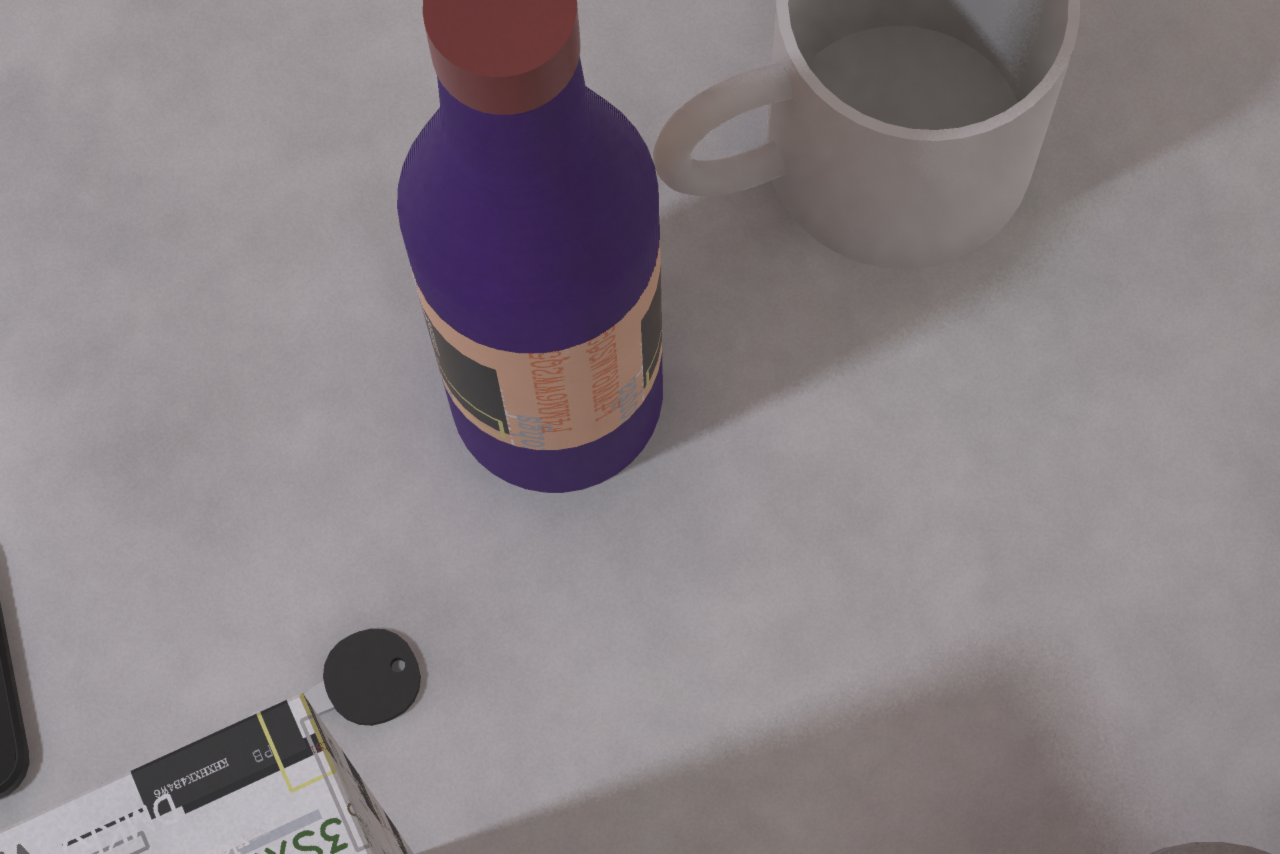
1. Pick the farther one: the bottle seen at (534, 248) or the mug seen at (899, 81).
I'd go with the mug.
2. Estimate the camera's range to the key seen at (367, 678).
About 0.679 metres.
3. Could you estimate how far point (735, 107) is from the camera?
Roughly 0.651 metres.
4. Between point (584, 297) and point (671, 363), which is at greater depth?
That would be point (671, 363).
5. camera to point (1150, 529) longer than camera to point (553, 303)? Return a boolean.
True
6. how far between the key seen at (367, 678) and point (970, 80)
Estimated: 0.244 metres.
